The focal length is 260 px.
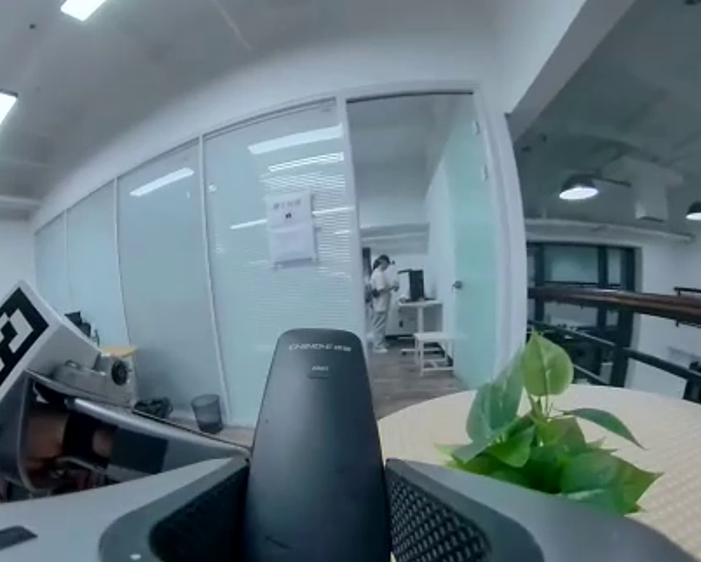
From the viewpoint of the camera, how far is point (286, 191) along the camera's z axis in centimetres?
176.1

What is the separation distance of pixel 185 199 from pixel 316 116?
117.4 centimetres

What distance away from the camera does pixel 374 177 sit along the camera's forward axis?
3942 millimetres

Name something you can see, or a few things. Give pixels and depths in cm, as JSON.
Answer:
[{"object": "handset", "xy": [314, 533], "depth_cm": 5.7}]

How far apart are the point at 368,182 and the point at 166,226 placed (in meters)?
2.903

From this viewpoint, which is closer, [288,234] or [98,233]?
[288,234]

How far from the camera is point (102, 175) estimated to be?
200.7cm

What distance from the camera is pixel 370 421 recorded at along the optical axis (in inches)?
3.80

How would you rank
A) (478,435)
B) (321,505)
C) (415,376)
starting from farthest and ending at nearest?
(415,376)
(478,435)
(321,505)

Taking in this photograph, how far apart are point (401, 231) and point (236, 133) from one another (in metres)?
3.169

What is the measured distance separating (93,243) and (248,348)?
83.01 inches

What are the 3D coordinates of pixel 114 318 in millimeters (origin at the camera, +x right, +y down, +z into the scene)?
(-2290, 273, 1948)

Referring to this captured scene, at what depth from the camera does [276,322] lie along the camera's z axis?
1.769 metres

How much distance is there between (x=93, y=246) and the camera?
1.991m

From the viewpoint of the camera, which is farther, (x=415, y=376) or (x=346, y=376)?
(x=415, y=376)

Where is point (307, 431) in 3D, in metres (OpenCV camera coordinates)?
(-0.015, 0.056, 0.087)

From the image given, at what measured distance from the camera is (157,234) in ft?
6.193

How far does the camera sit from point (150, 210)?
1902 mm
